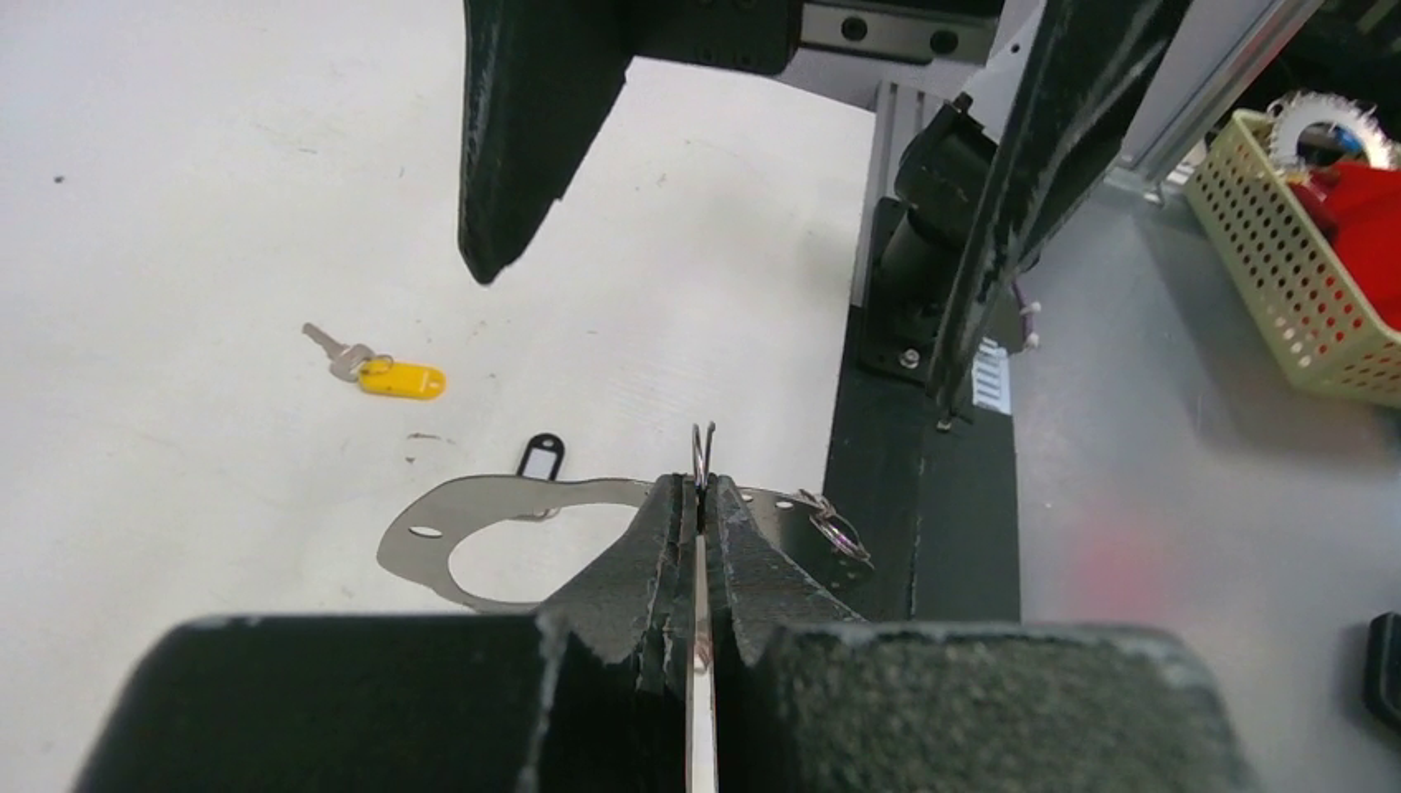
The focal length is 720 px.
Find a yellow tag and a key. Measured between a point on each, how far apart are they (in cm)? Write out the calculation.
Yellow tag: pixel (392, 379), depth: about 42.0 cm
Key: pixel (347, 356), depth: about 42.6 cm
Gap across the image: about 3.3 cm
Depth gap = 42.6 - 42.0 = 0.6 cm
Distance = sqrt(gap across the image^2 + depth gap^2) = sqrt(3.3^2 + 0.6^2) = 3.4 cm
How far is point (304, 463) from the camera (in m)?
0.384
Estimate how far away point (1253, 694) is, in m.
0.428
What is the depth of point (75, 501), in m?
0.348
